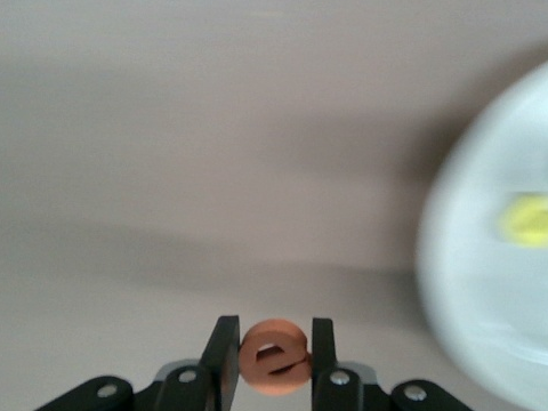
From the camera's viewpoint, the closer of point (161, 268) and point (408, 143) is point (408, 143).
Point (255, 313) and point (546, 212) are 162mm apart.
From where the picture was taken, point (546, 212) is about 205mm away.
Weighing point (483, 203) against point (255, 313) for camera distance, the nearer is point (483, 203).
The camera depth at point (6, 121) is 234mm.
Looking through the camera, point (544, 77) is about 174mm away.
In the real scene, point (161, 268) and point (408, 143) are separated by 149mm, point to point.
In the real scene, point (483, 203) and point (544, 77) are separated by 63mm, point to point.
